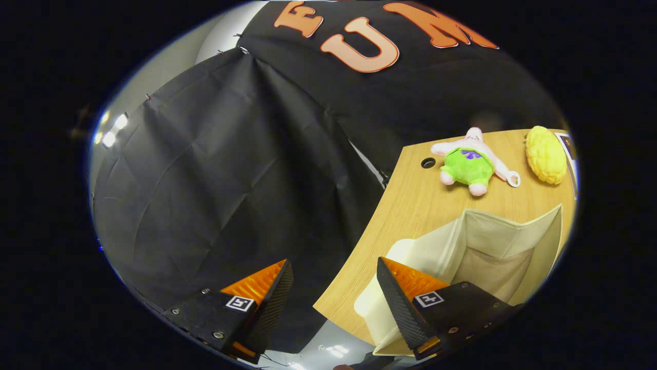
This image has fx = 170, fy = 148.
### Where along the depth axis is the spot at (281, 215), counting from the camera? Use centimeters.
69.5 cm.

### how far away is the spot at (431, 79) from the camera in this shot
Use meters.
0.397 m.

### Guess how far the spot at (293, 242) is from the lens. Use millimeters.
720 mm.

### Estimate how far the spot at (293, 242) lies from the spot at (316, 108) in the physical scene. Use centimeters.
76.3 cm.

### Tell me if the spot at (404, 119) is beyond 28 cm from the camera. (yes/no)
Yes.

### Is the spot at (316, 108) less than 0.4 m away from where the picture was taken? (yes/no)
No.

